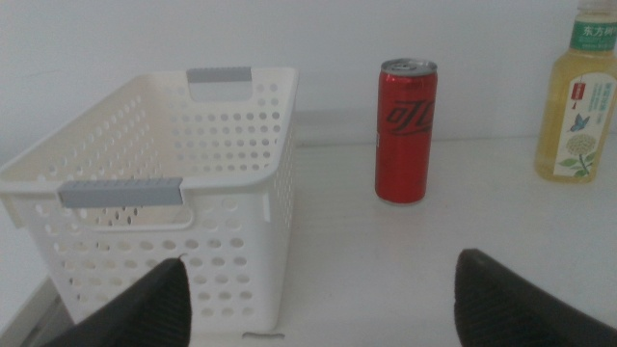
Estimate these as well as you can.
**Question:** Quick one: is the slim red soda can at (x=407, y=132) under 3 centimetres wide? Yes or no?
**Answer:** No

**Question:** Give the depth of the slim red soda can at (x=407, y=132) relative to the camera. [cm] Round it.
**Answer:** 43 centimetres

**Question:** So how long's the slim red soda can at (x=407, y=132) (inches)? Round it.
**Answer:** 6 inches

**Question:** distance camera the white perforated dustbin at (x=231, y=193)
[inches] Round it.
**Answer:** 10 inches

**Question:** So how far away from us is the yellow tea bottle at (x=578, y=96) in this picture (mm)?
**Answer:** 452 millimetres

